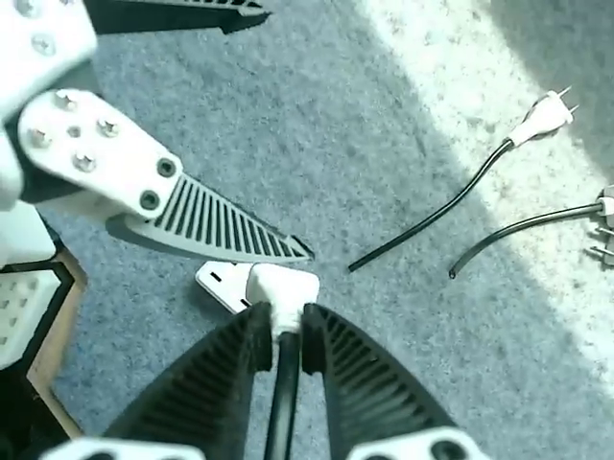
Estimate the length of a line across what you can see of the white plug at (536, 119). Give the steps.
Physical size ≈ 3.7 cm
Edge pixels: (510, 134), (564, 104)
Size in the image = √((564 − 510)² + (134 − 104)²) = 62 px
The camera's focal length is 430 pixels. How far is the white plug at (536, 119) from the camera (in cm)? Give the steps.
Distance from the camera = focal length × physical size ÷ size in the image = 430 × 3.7 ÷ 62 = 25.7 cm
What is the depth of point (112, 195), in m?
0.104
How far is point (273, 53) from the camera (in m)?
0.264
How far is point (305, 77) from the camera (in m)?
0.266
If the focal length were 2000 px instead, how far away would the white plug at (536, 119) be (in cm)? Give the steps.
Distance from the camera = focal length × physical size ÷ size in the image = 2000 × 3.7 ÷ 62 = 119.4 cm
